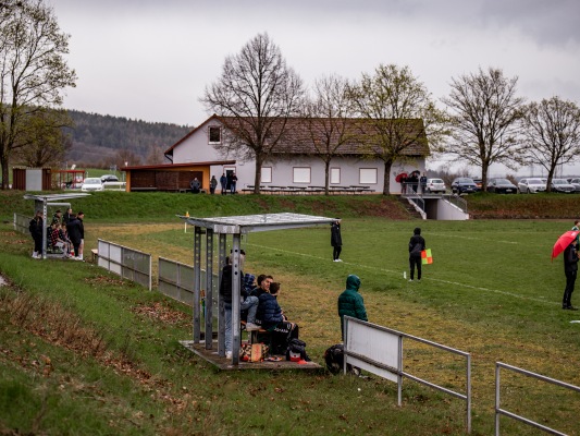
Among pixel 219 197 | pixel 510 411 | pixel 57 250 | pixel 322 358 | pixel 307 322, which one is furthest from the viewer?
pixel 219 197

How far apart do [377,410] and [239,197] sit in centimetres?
5258

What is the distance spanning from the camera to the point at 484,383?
14.7 meters

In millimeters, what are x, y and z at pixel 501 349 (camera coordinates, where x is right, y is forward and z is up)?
(4286, 17331, -2662)

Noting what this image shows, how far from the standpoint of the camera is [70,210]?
31.9 meters

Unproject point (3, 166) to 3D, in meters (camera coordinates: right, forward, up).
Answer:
(-19.78, 58.99, 3.57)

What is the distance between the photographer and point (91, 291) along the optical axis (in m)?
22.8

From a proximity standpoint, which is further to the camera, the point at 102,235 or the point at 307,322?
the point at 102,235

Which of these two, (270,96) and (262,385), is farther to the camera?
(270,96)

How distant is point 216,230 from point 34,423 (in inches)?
269

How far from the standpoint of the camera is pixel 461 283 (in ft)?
86.6

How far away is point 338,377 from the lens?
575 inches

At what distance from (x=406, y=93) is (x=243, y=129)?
14191mm

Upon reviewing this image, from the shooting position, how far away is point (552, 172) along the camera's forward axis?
3089 inches

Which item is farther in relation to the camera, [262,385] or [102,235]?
[102,235]

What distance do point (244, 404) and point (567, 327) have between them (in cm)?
973

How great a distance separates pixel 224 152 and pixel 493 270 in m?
48.6

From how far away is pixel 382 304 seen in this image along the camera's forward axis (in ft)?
75.2

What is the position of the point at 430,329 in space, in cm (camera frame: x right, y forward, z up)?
(320, 1944, -254)

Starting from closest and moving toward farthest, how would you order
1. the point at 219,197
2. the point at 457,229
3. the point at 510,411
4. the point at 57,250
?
the point at 510,411, the point at 57,250, the point at 457,229, the point at 219,197

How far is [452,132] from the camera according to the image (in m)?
72.6

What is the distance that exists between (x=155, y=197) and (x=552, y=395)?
50.3m

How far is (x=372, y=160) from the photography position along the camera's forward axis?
7738 cm
